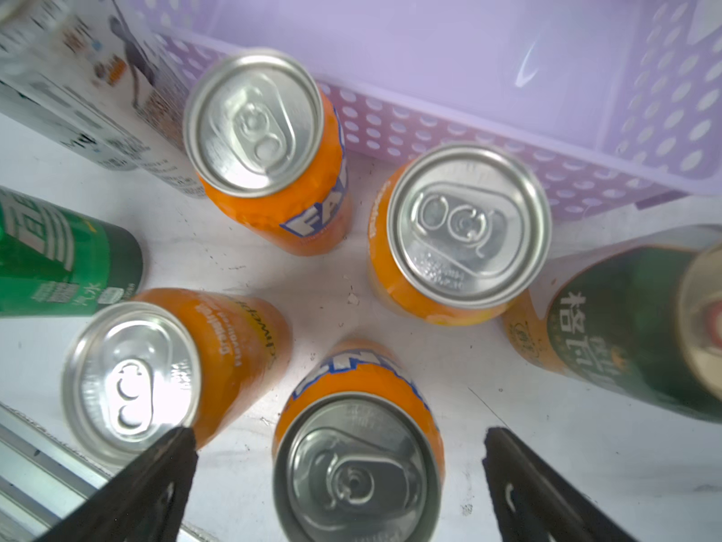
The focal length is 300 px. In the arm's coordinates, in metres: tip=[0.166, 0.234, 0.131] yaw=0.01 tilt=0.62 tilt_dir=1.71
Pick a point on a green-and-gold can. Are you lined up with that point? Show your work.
Green-and-gold can: pixel (653, 317)
Spot straight below the gripper: (343, 438)
Offset right in the picture ≈ 0.103 m
Offset up in the picture ≈ 0.038 m
Picture right, in the arm's axes = (cos(yaw), sin(yaw)) = (cos(0.01), sin(0.01)) = (1.000, 0.010)
Picture up, in the arm's axes = (-sin(yaw), cos(yaw)) = (-0.010, 1.000)
Move = offset right × picture right + offset up × picture up = 0.103 × (1.000, 0.010) + 0.038 × (-0.010, 1.000) = (0.103, 0.039) m
New position = tip + move = (0.166, 0.234) + (0.103, 0.039) = (0.269, 0.273) m
Distance to move = √(0.103² + 0.039²) = 0.110 m
Lined up (within 0.02 m)? 0.110 ≥ 0.02, so no
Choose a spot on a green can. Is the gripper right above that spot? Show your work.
Green can: pixel (12, 256)
Spot straight below the gripper: (343, 438)
Offset right in the picture ≈ -0.161 m
Offset up in the picture ≈ 0.063 m
Picture right, in the arm's axes = (cos(yaw), sin(yaw)) = (cos(0.01), sin(0.01)) = (1.000, 0.010)
Picture up, in the arm's axes = (-sin(yaw), cos(yaw)) = (-0.010, 1.000)
Move = offset right × picture right + offset up × picture up = -0.161 × (1.000, 0.010) + 0.063 × (-0.010, 1.000) = (-0.162, 0.061) m
New position = tip + move = (0.166, 0.234) + (-0.162, 0.061) = (0.004, 0.295) m
Distance to move = √((-0.162)² + 0.061²) = 0.173 m
Lined up (within 0.02 m)? 0.173 ≥ 0.02, so no
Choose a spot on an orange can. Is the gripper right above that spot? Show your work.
Orange can: pixel (265, 142)
Spot straight below the gripper: (343, 438)
Offset right in the picture ≈ -0.031 m
Offset up in the picture ≈ 0.098 m
Picture right, in the arm's axes = (cos(yaw), sin(yaw)) = (cos(0.01), sin(0.01)) = (1.000, 0.010)
Picture up, in the arm's axes = (-sin(yaw), cos(yaw)) = (-0.010, 1.000)
Move = offset right × picture right + offset up × picture up = -0.031 × (1.000, 0.010) + 0.098 × (-0.010, 1.000) = (-0.032, 0.098) m
New position = tip + move = (0.166, 0.234) + (-0.032, 0.098) = (0.134, 0.332) m
Distance to move = √((-0.032)² + 0.098²) = 0.103 m
Lined up (within 0.02 m)? 0.103 ≥ 0.02, so no
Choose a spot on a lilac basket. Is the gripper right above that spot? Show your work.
Lilac basket: pixel (623, 93)
Spot straight below the gripper: (343, 438)
Offset right in the picture ≈ 0.183 m
Offset up in the picture ≈ 0.182 m
Picture right, in the arm's axes = (cos(yaw), sin(yaw)) = (cos(0.01), sin(0.01)) = (1.000, 0.010)
Picture up, in the arm's axes = (-sin(yaw), cos(yaw)) = (-0.010, 1.000)
Move = offset right × picture right + offset up × picture up = 0.183 × (1.000, 0.010) + 0.182 × (-0.010, 1.000) = (0.181, 0.184) m
New position = tip + move = (0.166, 0.234) + (0.181, 0.184) = (0.347, 0.418) m
Distance to move = √(0.181² + 0.184²) = 0.258 m
Lined up (within 0.02 m)? 0.258 ≥ 0.02, so no
